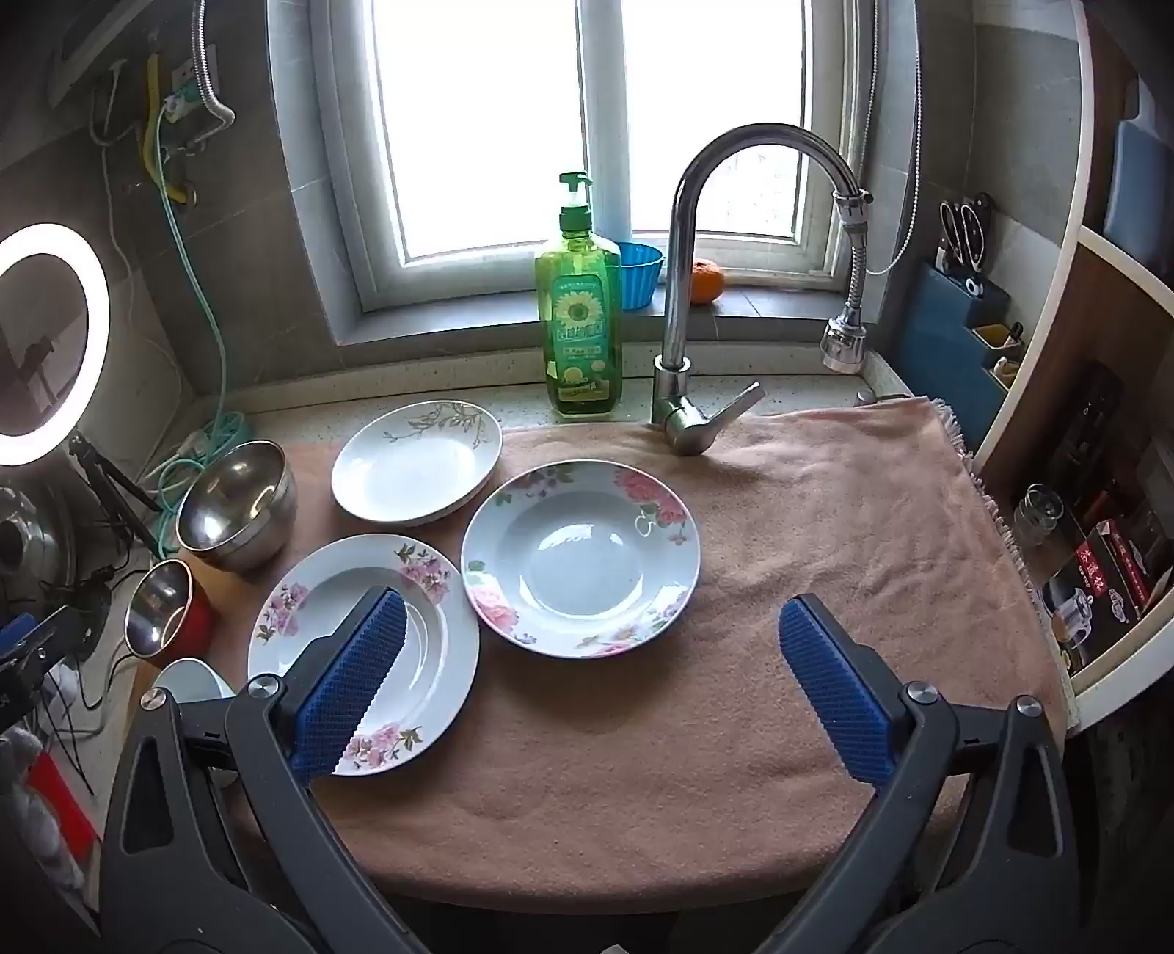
Question: Determine the 3D coordinates of the green soap bottle in the camera frame, defined as x right, y up, z forward, and express them in cm.
Answer: -1.1, 19.8, 42.9

Question: camera frame is x right, y up, z forward. where is the tap, in cm?
Answer: 9.7, 3.2, 42.4

